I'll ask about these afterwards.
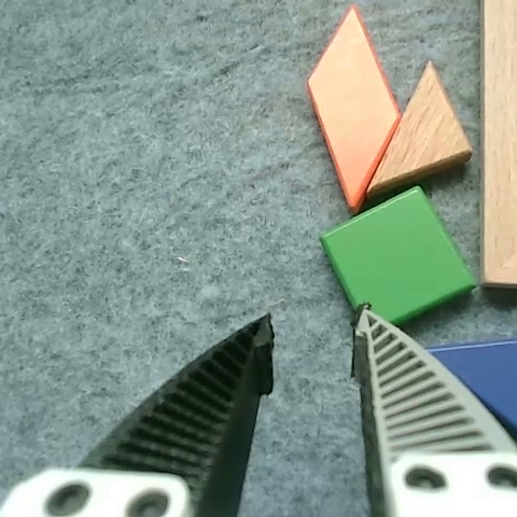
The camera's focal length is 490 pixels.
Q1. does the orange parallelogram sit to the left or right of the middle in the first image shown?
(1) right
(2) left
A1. 1

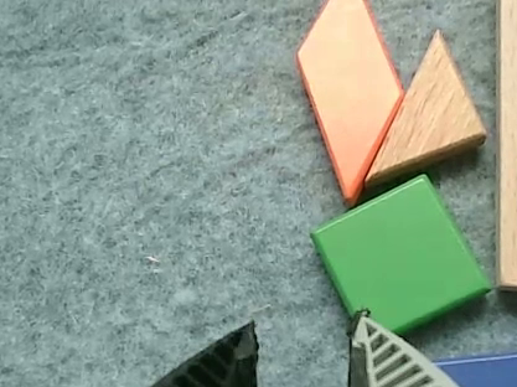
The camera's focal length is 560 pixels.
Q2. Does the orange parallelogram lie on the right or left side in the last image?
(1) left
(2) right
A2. 2

